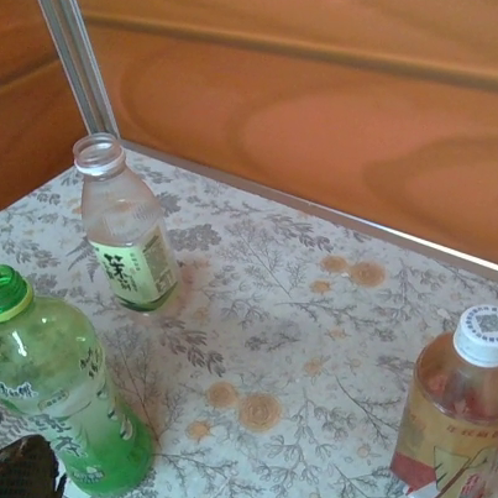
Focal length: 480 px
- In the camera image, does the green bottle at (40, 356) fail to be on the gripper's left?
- no
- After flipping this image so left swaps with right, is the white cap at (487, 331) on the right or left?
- left
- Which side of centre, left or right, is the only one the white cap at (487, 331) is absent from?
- left
